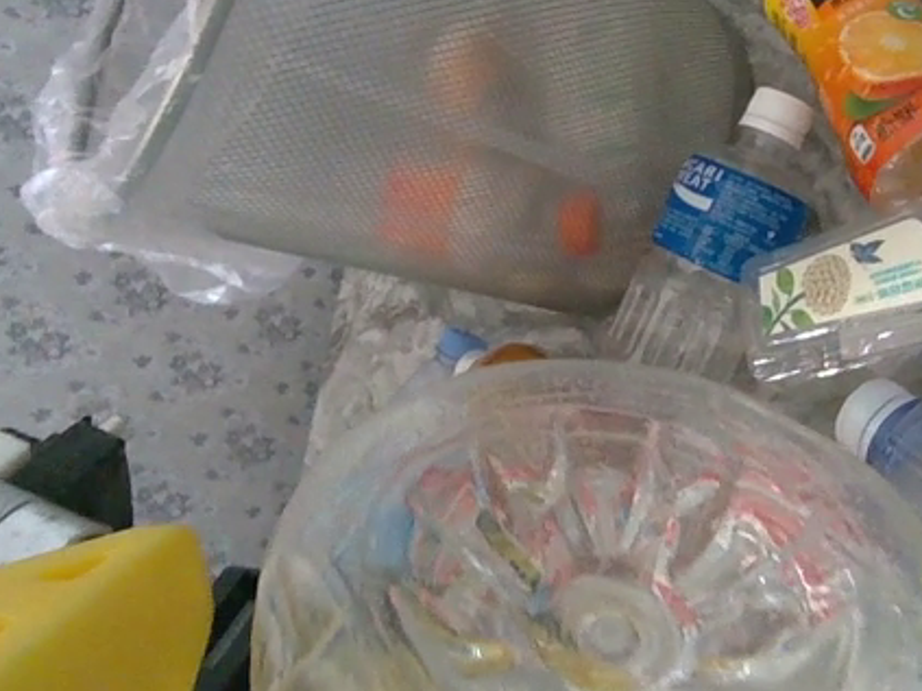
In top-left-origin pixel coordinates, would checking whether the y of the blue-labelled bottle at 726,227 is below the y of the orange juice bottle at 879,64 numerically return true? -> no
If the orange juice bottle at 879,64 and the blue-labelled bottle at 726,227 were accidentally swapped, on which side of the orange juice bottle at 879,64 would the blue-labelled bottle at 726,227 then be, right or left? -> right
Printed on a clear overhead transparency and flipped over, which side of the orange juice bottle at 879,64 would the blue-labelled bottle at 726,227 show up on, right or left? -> right
